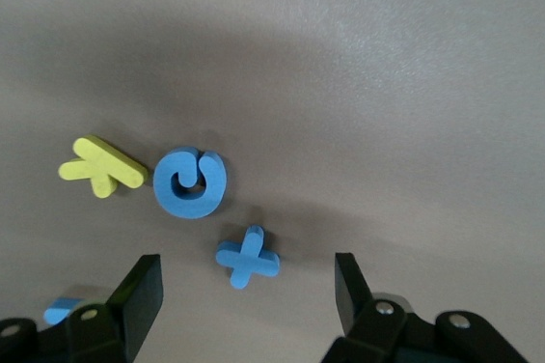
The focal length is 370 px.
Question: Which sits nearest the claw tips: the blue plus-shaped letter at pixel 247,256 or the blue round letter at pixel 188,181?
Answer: The blue plus-shaped letter

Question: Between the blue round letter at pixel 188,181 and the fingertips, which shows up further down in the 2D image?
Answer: The fingertips

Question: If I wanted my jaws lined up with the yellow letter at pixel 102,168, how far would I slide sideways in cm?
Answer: 6.3 cm left

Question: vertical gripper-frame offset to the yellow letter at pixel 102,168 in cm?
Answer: 4.4 cm up

